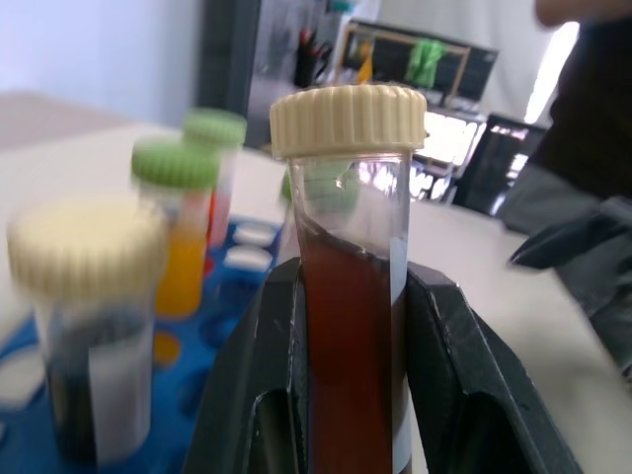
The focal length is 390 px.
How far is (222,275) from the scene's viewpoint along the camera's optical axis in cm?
22.9

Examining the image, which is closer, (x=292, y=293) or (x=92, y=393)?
(x=292, y=293)

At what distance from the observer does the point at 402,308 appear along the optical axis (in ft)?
0.267

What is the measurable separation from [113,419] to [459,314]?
106 mm

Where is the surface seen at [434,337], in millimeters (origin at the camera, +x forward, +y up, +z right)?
(67, -17, 20)

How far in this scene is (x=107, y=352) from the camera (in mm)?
106

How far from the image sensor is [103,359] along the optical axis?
10.7 centimetres

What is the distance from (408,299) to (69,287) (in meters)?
0.081

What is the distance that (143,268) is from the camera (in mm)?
105

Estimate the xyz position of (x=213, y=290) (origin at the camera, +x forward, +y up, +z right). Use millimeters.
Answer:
(213, -29, -56)

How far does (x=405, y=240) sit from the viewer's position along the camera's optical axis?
0.268 ft

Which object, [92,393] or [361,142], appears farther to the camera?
[92,393]

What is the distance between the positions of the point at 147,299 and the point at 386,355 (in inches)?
2.83

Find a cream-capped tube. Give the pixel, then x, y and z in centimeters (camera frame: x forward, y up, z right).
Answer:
(351, 276), at (7.8, -0.8, 0.7)

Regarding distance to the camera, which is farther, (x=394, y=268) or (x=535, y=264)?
(x=535, y=264)

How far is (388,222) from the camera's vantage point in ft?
0.256

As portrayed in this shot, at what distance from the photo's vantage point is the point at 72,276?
0.311 feet

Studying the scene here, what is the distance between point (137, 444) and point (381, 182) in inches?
4.64
